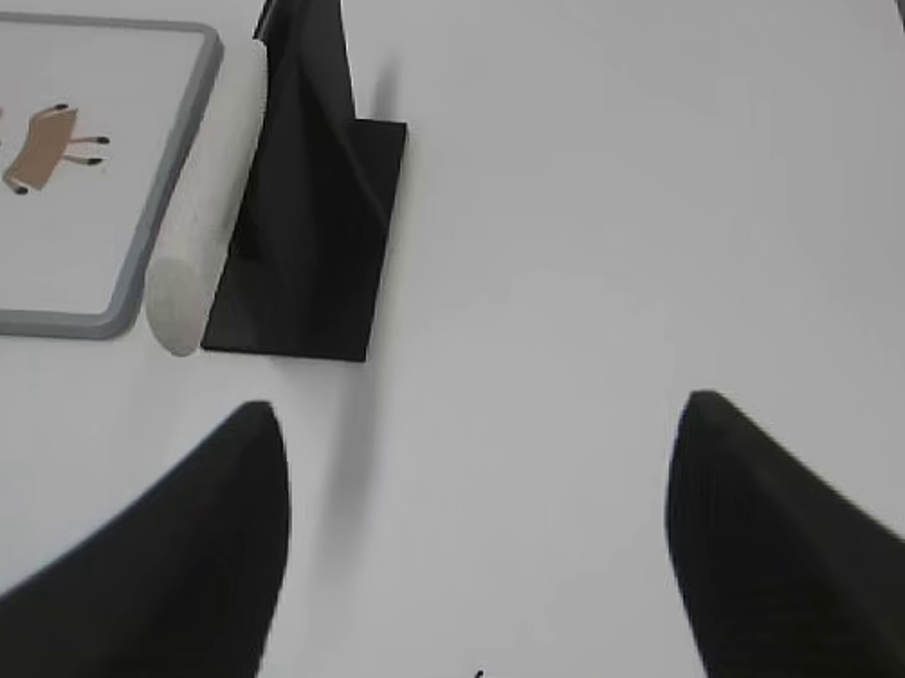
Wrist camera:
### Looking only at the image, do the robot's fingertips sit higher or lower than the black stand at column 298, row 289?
The robot's fingertips are lower in the image.

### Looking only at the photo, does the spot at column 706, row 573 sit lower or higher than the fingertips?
The spot at column 706, row 573 is lower in the photo.

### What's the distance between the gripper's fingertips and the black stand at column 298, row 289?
29.4 cm from the fingertips.

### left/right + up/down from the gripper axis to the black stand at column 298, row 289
It's 7.9 cm to the left and 9.5 cm down.

